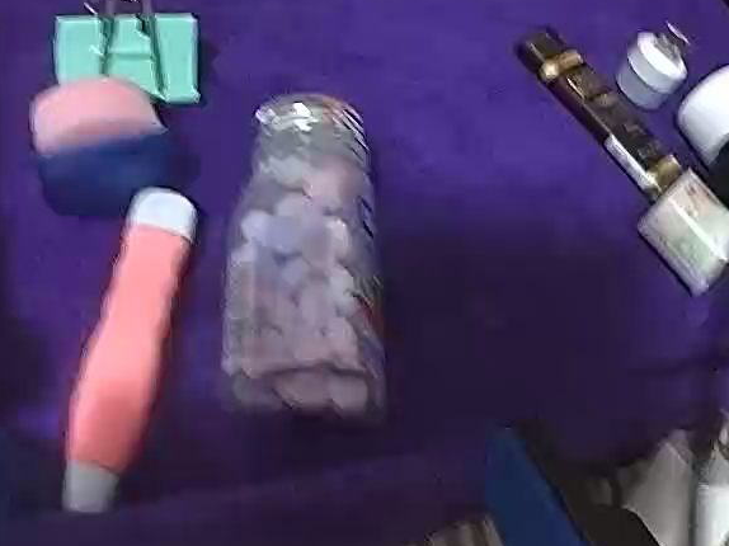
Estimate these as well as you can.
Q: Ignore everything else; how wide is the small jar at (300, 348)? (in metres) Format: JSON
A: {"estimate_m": 0.035}
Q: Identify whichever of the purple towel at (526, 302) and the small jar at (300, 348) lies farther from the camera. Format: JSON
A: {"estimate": "purple towel"}
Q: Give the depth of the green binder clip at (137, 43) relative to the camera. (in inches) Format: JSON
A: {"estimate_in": 8.8}
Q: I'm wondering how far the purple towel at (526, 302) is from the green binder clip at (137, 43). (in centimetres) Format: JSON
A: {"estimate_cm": 13.8}
